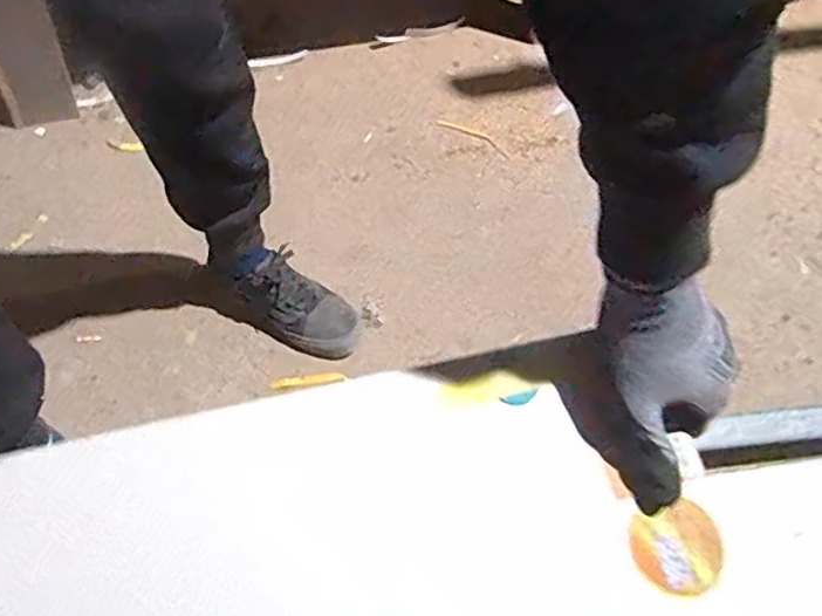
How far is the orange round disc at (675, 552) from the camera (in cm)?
41.4
